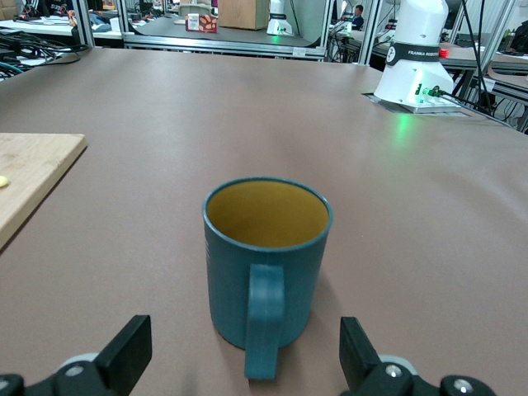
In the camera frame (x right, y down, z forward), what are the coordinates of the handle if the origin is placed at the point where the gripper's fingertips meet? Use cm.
(1.0, -0.4, -0.7)

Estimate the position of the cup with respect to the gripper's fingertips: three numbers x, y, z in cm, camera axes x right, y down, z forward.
(1.2, -4.4, 8.2)

